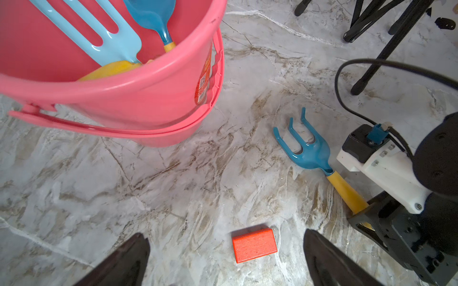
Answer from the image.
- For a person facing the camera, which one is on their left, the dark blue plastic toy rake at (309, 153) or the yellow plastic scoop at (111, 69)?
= the dark blue plastic toy rake
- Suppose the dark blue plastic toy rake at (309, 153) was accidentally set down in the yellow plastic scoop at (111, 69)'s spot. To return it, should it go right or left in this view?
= right
